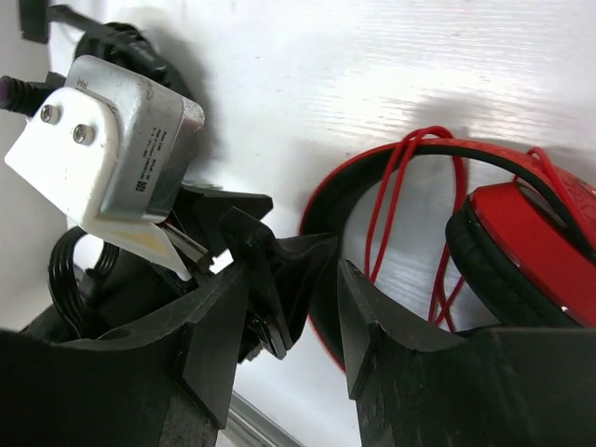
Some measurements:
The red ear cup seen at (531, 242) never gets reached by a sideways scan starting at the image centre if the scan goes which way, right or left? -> Left.
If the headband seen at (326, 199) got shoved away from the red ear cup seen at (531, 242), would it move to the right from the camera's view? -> No.
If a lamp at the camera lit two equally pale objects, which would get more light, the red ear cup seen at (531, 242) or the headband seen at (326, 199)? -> The red ear cup.
